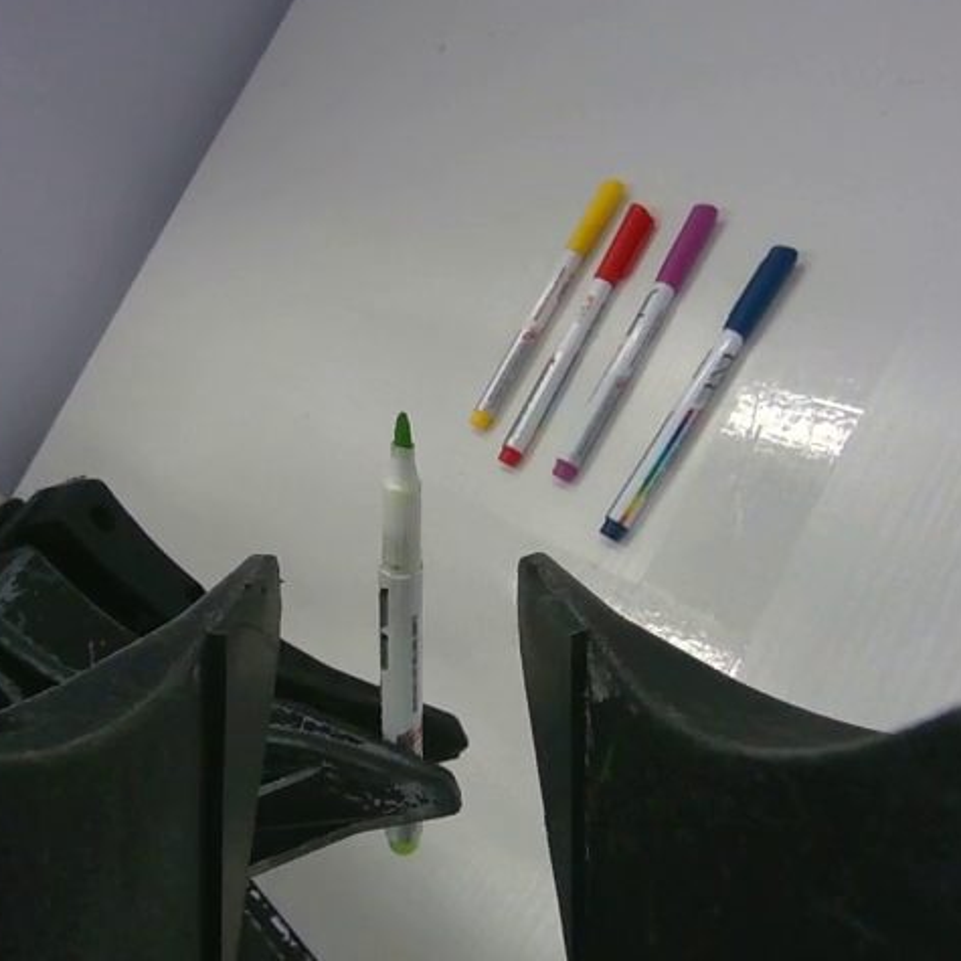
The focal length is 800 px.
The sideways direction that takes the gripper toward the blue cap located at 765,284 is right.
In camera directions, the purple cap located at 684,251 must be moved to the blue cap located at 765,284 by 0.023 metres right, 0.022 metres down and 0.030 metres back.
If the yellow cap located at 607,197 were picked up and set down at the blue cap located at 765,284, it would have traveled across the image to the right.
